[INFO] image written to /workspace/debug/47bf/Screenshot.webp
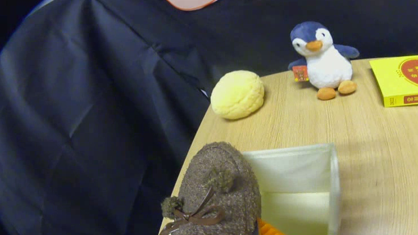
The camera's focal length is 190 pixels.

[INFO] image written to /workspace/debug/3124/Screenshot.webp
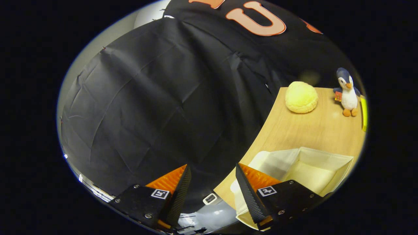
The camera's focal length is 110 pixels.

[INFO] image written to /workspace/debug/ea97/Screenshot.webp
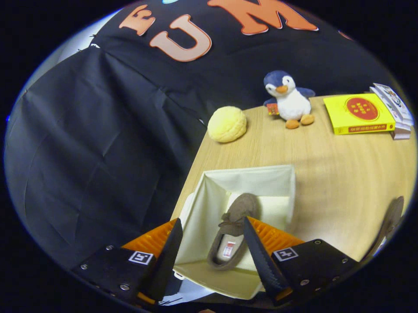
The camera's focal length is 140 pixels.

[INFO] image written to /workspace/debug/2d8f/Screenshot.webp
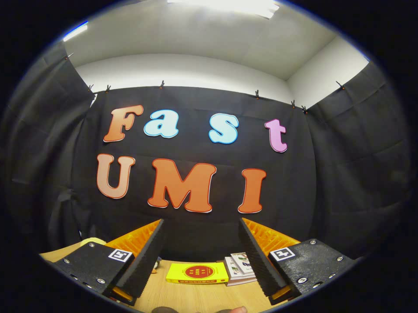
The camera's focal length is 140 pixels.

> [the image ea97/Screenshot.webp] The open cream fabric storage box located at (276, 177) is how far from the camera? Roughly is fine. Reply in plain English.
The distance between the lens and the open cream fabric storage box located at (276, 177) is 9 in.
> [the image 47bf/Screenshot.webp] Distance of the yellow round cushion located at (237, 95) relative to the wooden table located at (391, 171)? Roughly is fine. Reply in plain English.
distance from the wooden table located at (391, 171) to the yellow round cushion located at (237, 95) is roughly 16 in
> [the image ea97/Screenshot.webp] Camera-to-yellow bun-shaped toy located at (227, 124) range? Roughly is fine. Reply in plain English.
The range from the camera to the yellow bun-shaped toy located at (227, 124) is 19 in.
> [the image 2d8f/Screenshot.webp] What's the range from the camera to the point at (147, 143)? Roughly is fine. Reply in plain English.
Judging by eye, the point at (147, 143) is 32 in from the camera.
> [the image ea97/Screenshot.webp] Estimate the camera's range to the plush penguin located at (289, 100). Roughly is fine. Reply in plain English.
Looking through the camera, the plush penguin located at (289, 100) is about 14 in away.
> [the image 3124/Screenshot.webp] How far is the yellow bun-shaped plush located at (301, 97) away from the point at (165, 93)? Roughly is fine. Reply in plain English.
Straight-line distance, the yellow bun-shaped plush located at (301, 97) to the point at (165, 93): 27 in.
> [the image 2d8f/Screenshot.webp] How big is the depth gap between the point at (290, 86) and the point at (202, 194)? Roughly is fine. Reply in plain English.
With the point at (202, 194) set to zero depth, the point at (290, 86) sits at 39 in.
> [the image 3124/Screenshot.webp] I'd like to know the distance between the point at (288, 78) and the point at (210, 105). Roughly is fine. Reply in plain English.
From the point at (288, 78) to the point at (210, 105) it is 25 in.
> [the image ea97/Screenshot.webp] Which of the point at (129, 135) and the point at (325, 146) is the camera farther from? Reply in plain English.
Comparing how far the point at (129, 135) and the point at (325, 146) are from the camera, the farther is the point at (129, 135).
